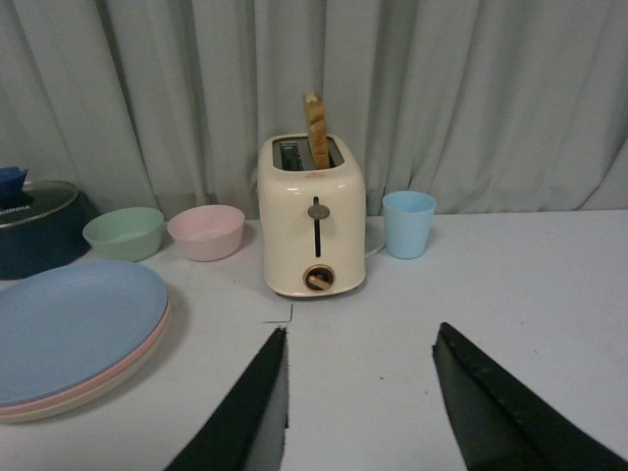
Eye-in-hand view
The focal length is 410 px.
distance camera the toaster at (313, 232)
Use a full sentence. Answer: In this image, the depth of the toaster at (313, 232) is roughly 47 cm.
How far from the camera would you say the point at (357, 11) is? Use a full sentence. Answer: In this image, the depth of the point at (357, 11) is roughly 53 cm.
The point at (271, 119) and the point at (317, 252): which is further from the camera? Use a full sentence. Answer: Looking at the point at (271, 119) and the point at (317, 252), the one further back is the point at (271, 119).
